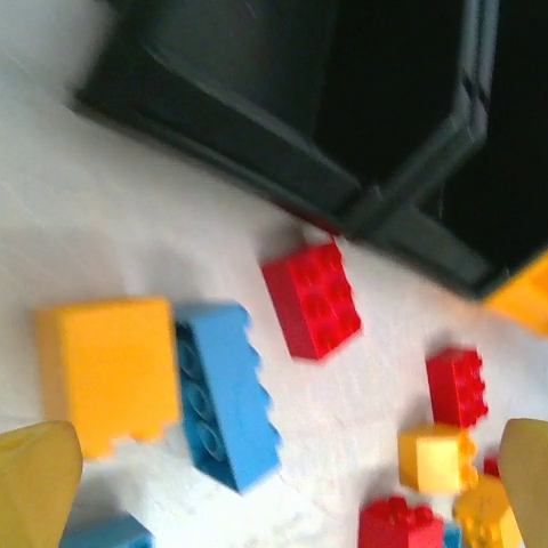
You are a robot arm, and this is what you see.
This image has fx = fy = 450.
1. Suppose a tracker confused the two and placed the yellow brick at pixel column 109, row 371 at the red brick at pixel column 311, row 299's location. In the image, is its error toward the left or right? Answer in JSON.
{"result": "right"}
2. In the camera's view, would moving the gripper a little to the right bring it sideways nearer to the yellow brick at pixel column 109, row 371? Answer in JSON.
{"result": "no"}
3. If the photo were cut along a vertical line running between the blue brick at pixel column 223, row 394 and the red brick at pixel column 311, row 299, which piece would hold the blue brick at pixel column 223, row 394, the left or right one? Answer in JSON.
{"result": "left"}
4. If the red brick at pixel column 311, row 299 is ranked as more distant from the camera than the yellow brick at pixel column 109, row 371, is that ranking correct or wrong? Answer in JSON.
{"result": "correct"}
